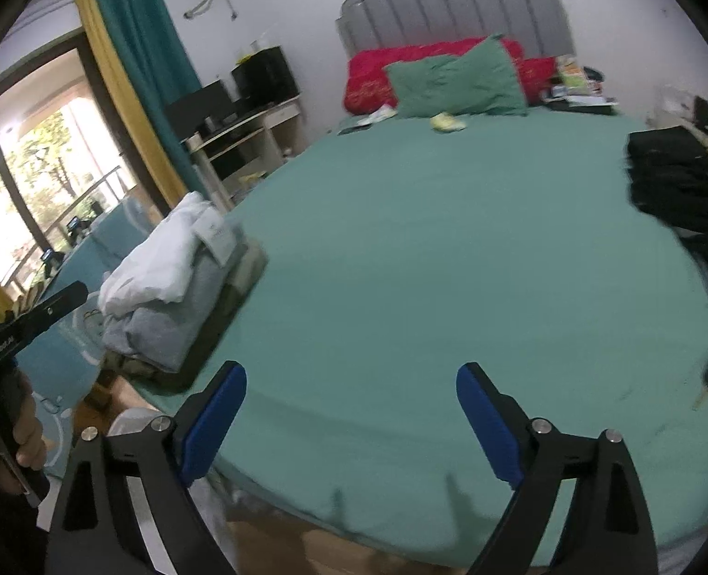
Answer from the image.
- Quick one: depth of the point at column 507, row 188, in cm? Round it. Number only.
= 45
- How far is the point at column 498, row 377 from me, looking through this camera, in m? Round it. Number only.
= 0.24
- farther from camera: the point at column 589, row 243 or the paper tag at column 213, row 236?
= paper tag at column 213, row 236
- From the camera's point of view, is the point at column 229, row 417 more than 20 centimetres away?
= No
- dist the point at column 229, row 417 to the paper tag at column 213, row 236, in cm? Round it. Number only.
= 39
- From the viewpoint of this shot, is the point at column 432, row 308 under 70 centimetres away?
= Yes
